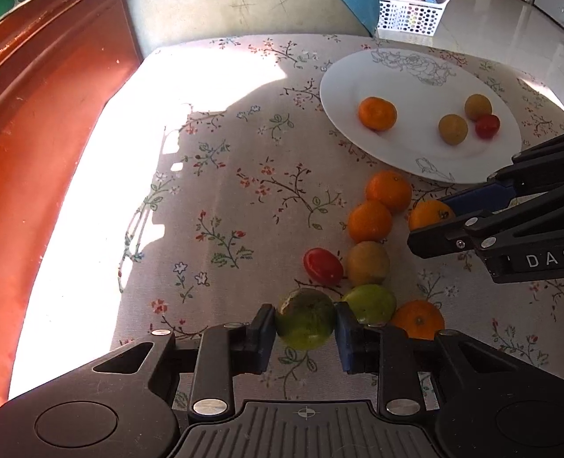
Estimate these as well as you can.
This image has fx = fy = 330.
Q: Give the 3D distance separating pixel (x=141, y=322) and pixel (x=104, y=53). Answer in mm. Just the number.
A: 299
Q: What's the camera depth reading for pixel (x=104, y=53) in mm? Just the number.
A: 296
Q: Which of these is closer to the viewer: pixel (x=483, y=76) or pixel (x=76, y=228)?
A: pixel (x=76, y=228)
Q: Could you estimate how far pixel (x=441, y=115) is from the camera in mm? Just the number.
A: 279
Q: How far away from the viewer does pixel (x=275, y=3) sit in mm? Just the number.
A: 336
